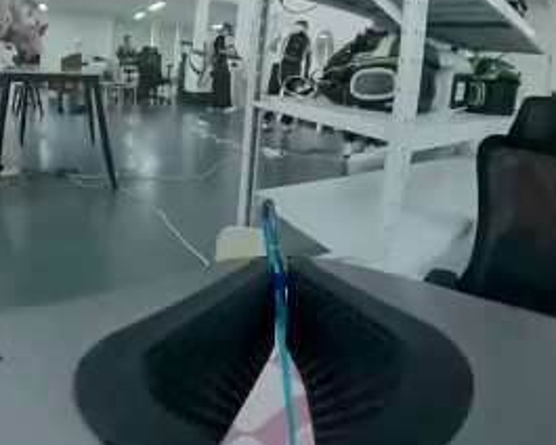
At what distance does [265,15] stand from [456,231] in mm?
1008

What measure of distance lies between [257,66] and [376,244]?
0.682 m

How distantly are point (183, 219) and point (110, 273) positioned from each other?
0.581 metres

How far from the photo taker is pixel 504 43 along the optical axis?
1.322m

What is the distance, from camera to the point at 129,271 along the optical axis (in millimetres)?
1345

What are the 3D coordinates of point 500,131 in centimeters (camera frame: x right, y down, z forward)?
(82.4, -27.8, 99.8)

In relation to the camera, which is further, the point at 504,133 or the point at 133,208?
the point at 133,208

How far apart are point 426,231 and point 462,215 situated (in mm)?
284

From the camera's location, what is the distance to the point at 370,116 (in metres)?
0.785

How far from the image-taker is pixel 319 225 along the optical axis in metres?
1.037

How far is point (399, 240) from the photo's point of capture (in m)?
0.995

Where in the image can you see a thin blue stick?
(284,399)

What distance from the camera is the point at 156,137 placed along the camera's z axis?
10.565 ft

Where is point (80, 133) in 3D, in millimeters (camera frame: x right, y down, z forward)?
(-2110, -813, 2978)

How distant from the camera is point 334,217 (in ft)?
3.630

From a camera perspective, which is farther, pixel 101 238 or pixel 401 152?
pixel 101 238

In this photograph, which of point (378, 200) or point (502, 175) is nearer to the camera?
point (502, 175)

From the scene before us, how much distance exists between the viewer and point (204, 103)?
489.3 cm
